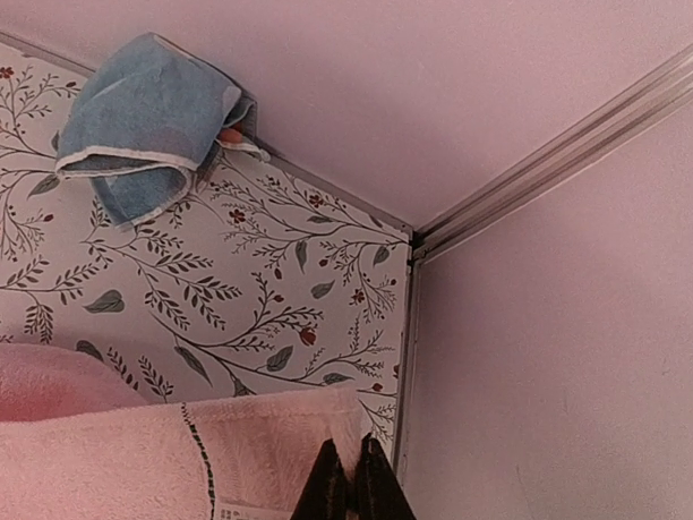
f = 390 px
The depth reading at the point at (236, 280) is 322mm.
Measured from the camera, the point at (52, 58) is 285mm away.
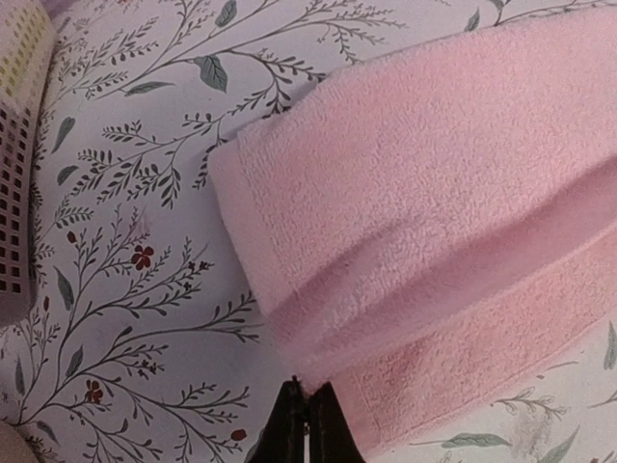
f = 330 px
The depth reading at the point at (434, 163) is 135mm.
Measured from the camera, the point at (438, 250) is 126mm away.
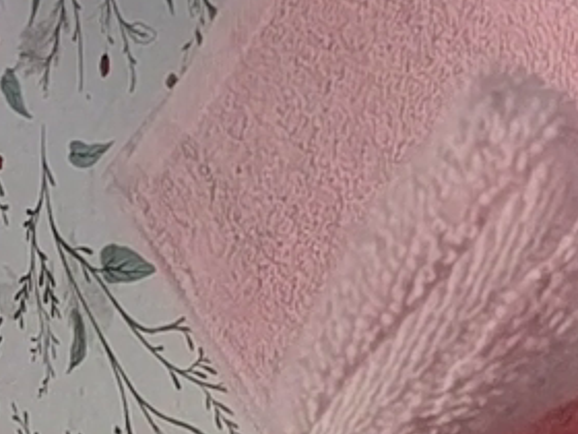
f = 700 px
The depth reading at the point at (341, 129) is 189mm.
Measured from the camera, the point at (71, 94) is 262mm away.
